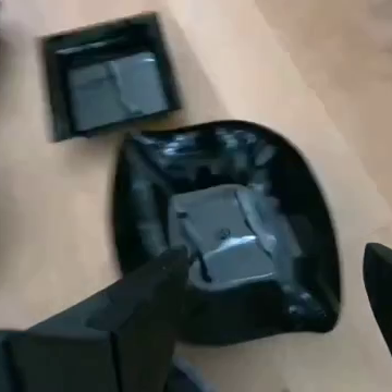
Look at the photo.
**What is the distance between the small square plate @ [110, 84] and the spot at [346, 222], measured point to point?**
~5.5 inches

**distance camera the small square plate @ [110, 84]**
~7.7 inches

**Report the depth value at the spot at [262, 105].**
~7.3 inches

**how far away is the spot at [341, 93] from the camera in this shot**
~7.2 inches

**Depth of the spot at [49, 243] from the viewer?**
~6.9 inches

**Where along the depth axis is the spot at [381, 242], counting from the camera?**
~6.0 inches

**Find the depth of the spot at [44, 222].**
~7.0 inches

**Depth order question: does the spot at [346, 222] come after the spot at [142, 278] going away from the camera? Reply YES or NO.**
YES

